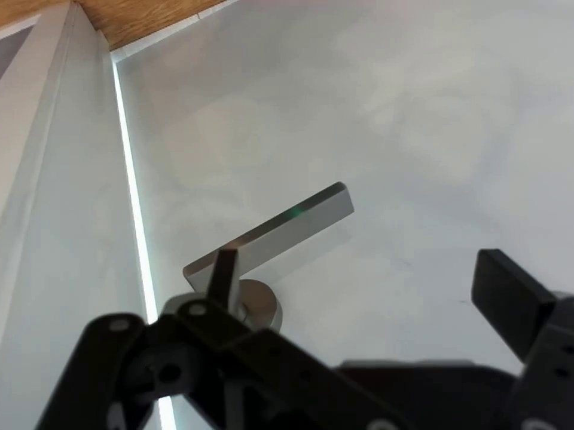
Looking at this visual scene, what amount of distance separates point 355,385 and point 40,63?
0.58 meters

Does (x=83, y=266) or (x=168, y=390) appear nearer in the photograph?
(x=168, y=390)

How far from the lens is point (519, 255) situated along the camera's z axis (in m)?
0.37

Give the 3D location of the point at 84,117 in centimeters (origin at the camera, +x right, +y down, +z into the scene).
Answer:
(-23.0, -11.0, 49.0)

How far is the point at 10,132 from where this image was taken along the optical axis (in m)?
0.34

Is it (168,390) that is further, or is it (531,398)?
(168,390)

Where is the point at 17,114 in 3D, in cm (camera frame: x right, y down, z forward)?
(-23.6, -8.8, 37.8)

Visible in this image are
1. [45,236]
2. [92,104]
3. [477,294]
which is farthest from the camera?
[92,104]

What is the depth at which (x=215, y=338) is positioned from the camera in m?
0.10

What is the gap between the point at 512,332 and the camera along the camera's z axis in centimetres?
13.6

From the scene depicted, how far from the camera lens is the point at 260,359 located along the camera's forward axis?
0.290 ft

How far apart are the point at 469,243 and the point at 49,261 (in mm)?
330

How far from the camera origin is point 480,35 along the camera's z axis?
0.62 metres

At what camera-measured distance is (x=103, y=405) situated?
0.268 ft

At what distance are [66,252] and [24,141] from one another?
10.8cm

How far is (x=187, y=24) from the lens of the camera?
107.8cm

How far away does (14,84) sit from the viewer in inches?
18.44

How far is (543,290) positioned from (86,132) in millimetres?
457

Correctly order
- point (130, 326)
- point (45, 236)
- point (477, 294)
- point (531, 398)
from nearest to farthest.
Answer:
point (531, 398) → point (130, 326) → point (477, 294) → point (45, 236)

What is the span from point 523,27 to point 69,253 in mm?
609

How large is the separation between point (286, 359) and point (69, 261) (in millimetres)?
223

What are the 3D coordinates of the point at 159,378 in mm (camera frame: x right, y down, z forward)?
(-33, 43, 113)

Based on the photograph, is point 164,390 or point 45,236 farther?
point 45,236
